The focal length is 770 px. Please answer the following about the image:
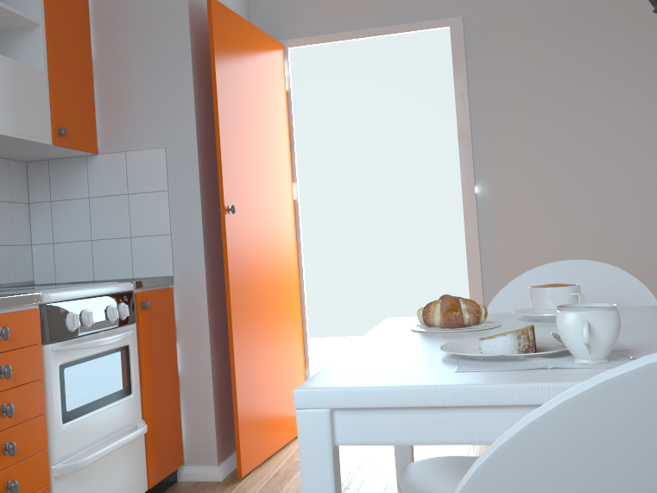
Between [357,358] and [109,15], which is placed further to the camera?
[109,15]

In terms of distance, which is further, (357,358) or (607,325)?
(357,358)

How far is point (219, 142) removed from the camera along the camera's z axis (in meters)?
3.18

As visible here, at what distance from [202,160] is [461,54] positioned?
1.47 m

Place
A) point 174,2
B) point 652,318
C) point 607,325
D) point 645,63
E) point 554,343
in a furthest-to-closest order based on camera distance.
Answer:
point 645,63 → point 174,2 → point 652,318 → point 554,343 → point 607,325

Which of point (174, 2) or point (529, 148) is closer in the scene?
point (174, 2)

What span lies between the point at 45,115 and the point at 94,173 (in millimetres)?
431

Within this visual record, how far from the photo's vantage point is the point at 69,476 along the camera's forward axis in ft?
7.77

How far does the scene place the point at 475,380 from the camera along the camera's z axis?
897 millimetres

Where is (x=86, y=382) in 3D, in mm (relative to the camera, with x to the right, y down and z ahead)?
(-796, 446, 2507)

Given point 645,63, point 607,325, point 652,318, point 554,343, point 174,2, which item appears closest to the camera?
point 607,325

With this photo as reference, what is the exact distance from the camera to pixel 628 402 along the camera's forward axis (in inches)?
18.6

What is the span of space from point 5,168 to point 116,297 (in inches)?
37.3

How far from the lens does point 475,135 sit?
387 centimetres

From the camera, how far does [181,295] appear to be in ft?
10.6

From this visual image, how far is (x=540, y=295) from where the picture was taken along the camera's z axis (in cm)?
145

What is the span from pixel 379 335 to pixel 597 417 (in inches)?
36.5

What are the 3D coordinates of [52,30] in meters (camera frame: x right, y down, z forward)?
(-1.10, -0.86, 2.99)

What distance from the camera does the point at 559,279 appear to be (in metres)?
1.83

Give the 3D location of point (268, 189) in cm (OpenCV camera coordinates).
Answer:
(-29, -28, 368)

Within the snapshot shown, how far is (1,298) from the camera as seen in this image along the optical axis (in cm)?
209

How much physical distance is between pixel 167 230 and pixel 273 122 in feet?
2.90

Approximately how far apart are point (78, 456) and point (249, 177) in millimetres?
1484
